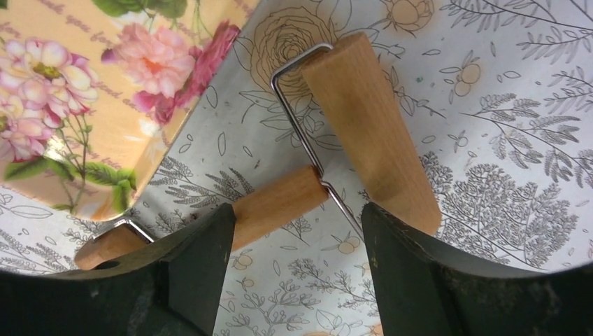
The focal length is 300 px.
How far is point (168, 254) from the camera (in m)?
0.084
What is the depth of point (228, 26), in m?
0.122
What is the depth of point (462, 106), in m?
0.157
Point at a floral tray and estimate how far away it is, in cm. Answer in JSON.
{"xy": [110, 62], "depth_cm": 13.2}
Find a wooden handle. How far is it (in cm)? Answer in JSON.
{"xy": [343, 73], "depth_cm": 11.7}
